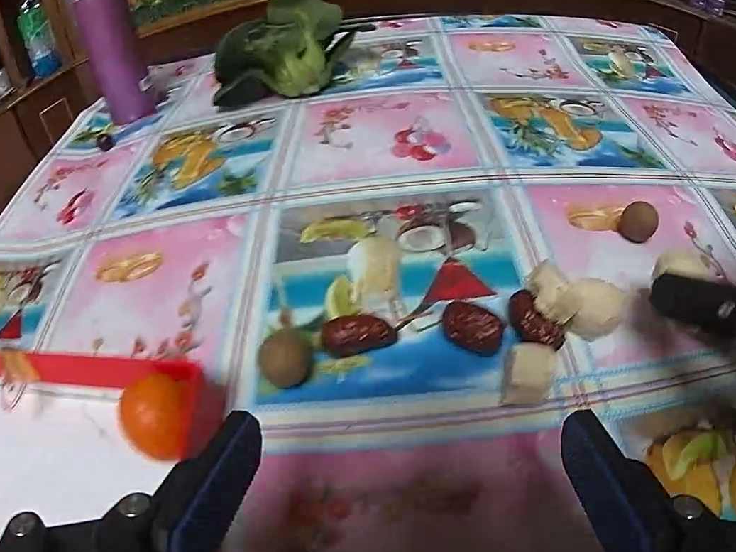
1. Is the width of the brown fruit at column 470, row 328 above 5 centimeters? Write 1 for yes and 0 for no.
0
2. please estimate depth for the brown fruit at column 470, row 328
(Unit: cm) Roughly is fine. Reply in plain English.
Somewhere near 18 centimeters.
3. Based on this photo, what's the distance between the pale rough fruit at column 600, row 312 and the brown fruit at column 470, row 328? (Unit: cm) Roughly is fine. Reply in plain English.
Just about 6 centimeters.
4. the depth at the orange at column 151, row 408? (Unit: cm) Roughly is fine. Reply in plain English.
It's about 13 centimeters away.
